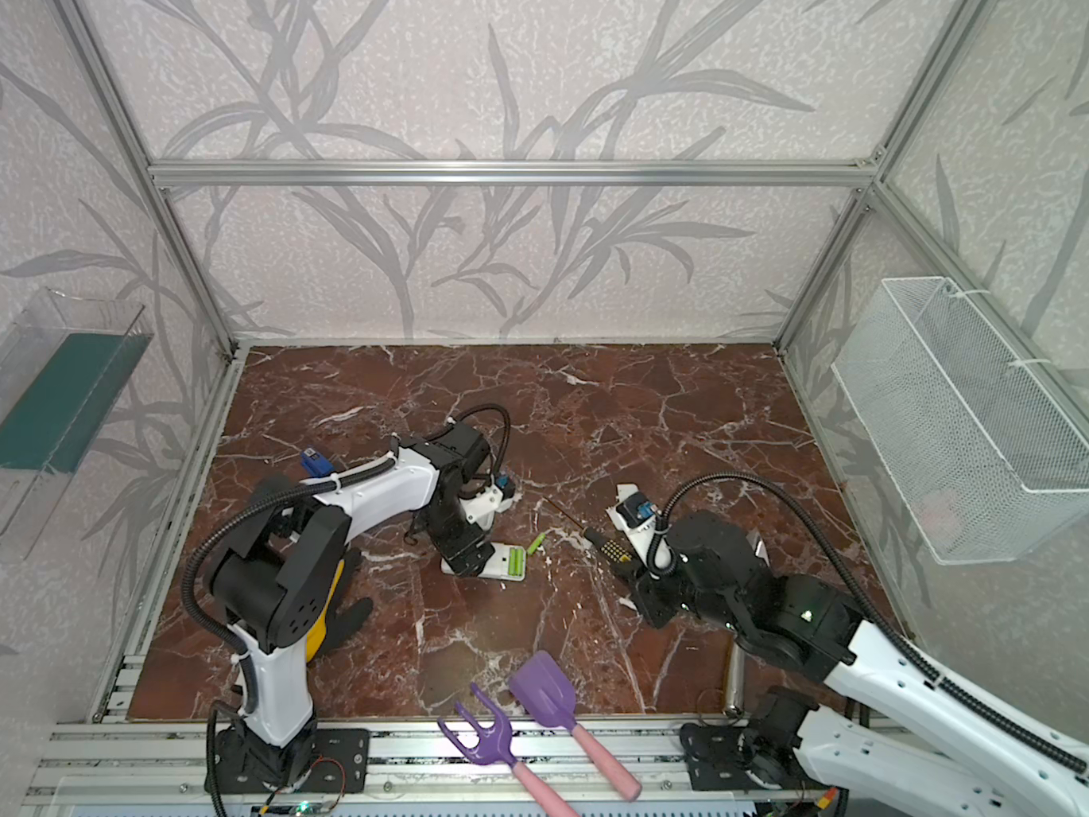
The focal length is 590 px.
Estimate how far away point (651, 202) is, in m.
1.048
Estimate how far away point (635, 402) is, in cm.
115.4
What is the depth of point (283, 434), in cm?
110.3
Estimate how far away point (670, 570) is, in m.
0.665
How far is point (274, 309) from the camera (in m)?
1.222
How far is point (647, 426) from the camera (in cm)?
111.8
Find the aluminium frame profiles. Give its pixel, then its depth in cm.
(239, 348), 127.9 cm
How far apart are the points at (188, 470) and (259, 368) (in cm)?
24.3
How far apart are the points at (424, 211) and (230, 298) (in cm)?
45.3
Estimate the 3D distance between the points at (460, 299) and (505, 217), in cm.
20.7
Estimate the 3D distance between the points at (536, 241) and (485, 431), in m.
0.373
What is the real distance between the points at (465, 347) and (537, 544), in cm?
47.4
